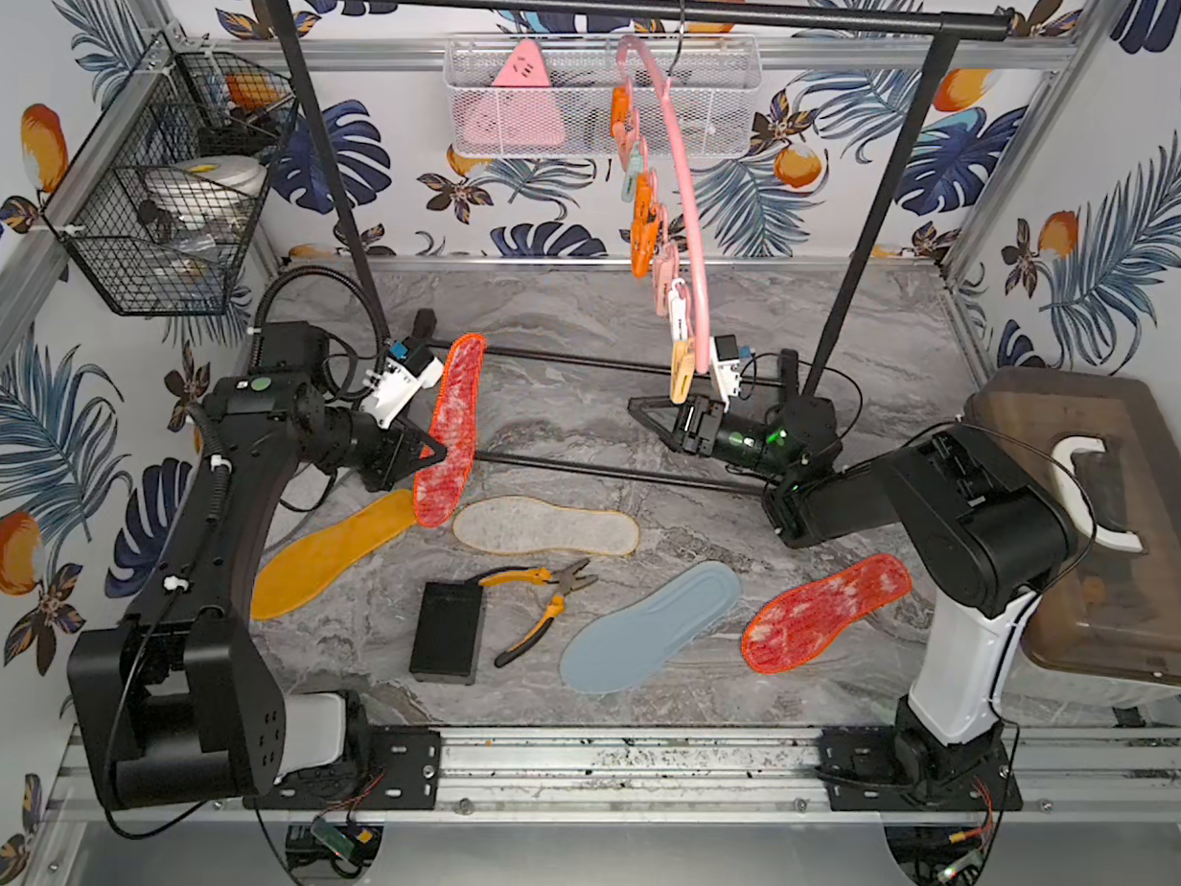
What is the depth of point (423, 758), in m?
0.767
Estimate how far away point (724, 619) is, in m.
0.862
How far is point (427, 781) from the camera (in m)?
0.749
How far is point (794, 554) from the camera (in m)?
0.917
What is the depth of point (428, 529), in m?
0.931
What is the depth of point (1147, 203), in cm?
84.6
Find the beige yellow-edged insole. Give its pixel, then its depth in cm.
(498, 525), 93.0 cm
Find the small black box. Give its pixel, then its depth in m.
(444, 648), 0.808 m
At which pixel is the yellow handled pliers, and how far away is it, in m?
(569, 577), 0.884 m
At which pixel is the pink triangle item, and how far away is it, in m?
(513, 112), 0.897 m
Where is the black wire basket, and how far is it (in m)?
(153, 204), 0.857 m
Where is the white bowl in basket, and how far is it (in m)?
(212, 193), 0.813 m
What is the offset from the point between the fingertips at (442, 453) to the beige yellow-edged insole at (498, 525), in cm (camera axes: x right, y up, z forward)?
5.0, -11.4, 12.6
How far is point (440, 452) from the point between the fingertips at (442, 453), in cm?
0.9
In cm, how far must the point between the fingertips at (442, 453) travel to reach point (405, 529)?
19.1
